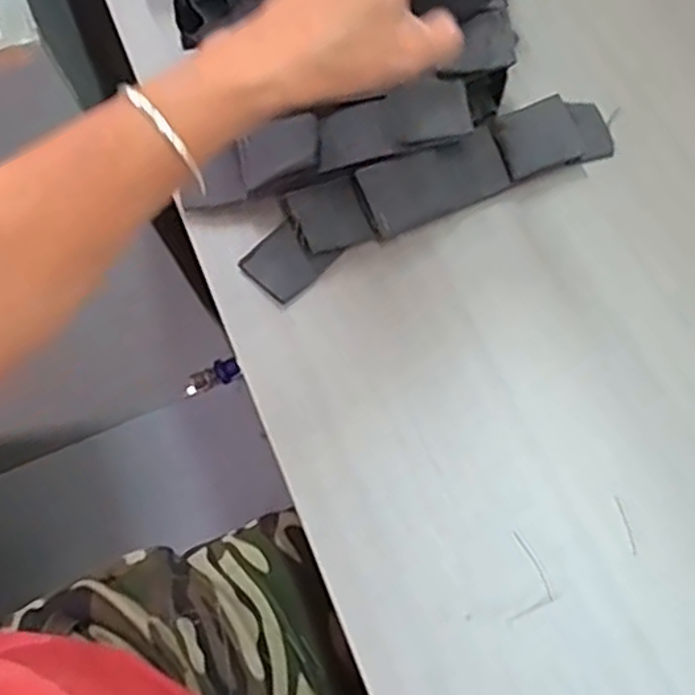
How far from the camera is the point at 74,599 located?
514 mm

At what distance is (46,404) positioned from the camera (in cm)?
104.6

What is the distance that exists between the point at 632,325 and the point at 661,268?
0.140ft

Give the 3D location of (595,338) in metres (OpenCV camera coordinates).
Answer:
(0.161, -0.006, 0.487)

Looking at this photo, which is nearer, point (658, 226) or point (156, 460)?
point (658, 226)

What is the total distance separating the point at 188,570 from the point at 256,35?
14.02 inches

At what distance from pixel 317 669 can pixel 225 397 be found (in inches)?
30.70

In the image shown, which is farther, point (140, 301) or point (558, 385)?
point (140, 301)

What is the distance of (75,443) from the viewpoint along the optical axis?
1247mm

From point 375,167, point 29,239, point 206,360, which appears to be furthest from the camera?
point 206,360

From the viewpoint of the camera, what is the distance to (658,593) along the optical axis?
0.422 meters

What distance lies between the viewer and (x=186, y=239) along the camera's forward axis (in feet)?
1.729

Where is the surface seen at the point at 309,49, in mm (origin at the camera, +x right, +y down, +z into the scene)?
(-16, -130, 333)

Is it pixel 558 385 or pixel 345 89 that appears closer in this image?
pixel 345 89

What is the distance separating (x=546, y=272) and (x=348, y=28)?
227 millimetres

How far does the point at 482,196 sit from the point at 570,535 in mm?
223

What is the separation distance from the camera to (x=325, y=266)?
502mm

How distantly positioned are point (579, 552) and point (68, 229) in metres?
0.330

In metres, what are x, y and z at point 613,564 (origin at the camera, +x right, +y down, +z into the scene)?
(0.155, 0.126, 0.437)

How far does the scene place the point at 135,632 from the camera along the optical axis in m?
0.497

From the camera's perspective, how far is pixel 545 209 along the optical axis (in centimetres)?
50.1

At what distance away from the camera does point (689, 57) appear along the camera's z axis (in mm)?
534

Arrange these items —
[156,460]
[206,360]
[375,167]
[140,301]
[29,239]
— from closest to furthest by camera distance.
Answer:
[29,239], [375,167], [140,301], [206,360], [156,460]
